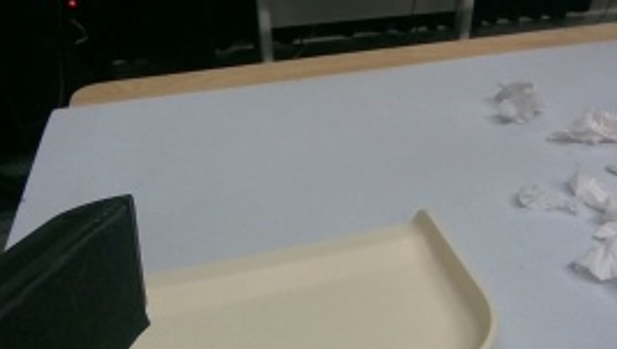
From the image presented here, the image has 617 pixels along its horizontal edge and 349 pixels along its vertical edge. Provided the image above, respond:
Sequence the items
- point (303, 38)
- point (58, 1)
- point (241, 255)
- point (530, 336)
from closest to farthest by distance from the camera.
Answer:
1. point (530, 336)
2. point (241, 255)
3. point (58, 1)
4. point (303, 38)

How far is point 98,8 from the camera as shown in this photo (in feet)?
6.242

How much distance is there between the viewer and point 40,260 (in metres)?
0.067

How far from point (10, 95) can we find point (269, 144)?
49.10 inches

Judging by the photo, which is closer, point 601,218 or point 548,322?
point 548,322

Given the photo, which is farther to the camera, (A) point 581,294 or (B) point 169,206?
(B) point 169,206

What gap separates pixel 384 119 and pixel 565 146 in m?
0.129

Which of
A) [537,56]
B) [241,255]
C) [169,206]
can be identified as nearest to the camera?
[241,255]

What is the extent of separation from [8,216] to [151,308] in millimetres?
1323

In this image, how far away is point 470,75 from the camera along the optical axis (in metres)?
0.444

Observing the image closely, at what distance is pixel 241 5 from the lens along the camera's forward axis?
5.970 feet

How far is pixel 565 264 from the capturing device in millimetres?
243

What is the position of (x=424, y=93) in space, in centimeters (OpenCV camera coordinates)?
(9.6, -6.7, 41.5)

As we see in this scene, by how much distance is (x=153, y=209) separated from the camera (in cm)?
30.0

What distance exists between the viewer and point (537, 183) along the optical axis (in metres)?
0.302

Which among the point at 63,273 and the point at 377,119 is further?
the point at 377,119

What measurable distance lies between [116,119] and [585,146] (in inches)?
13.61

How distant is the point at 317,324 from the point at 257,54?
68.37 inches

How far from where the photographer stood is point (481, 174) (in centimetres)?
31.3

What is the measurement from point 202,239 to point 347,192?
0.090 meters

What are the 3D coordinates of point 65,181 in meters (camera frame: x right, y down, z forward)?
(-0.154, 0.005, 0.328)

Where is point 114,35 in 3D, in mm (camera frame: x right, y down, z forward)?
(-731, -522, 1968)

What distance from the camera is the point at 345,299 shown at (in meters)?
0.232
